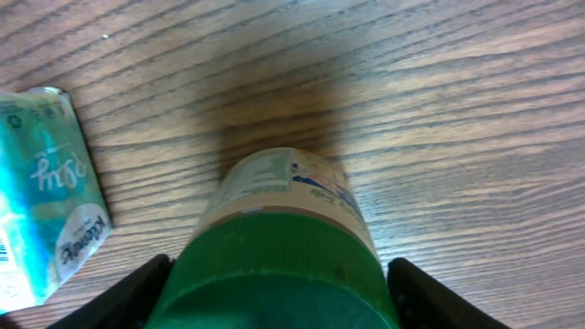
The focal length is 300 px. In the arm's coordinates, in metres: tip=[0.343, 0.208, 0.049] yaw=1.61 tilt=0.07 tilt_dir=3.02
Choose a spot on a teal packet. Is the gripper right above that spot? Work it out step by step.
Teal packet: at (56, 224)
Spot straight below the gripper: (289, 195)
Error right in the image: about -0.089 m
Error up in the image: about 0.004 m
Image right, in the arm's axes = (cos(yaw), sin(yaw)) = (cos(1.61), sin(1.61)) = (-0.039, 0.999)
Image up, in the arm's axes = (-sin(yaw), cos(yaw)) = (-0.999, -0.039)
Move = error right * image right + error up * image up = -0.089 * (-0.039, 0.999) + 0.004 * (-0.999, -0.039) = (-0.001, -0.089) m
Target = tip + move = (0.343, 0.208) + (-0.001, -0.089) = (0.342, 0.119) m
Length of the move = sqrt((-0.001)^2 + (-0.089)^2) = 0.089 m
Lined up (within 0.02 m)? 0.089 >= 0.02, so no
